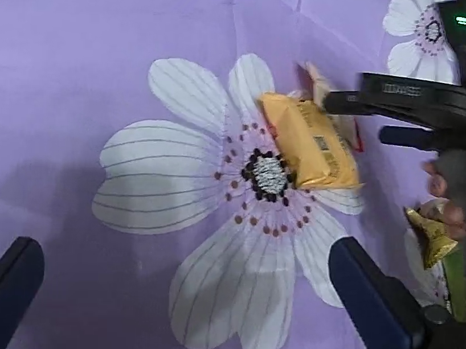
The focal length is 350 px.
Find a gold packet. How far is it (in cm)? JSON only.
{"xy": [320, 159], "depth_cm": 24.9}
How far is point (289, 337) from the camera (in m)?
0.183
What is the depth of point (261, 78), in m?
0.317
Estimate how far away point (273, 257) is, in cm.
21.2
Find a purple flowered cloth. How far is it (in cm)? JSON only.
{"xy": [51, 61], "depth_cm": 20.6}
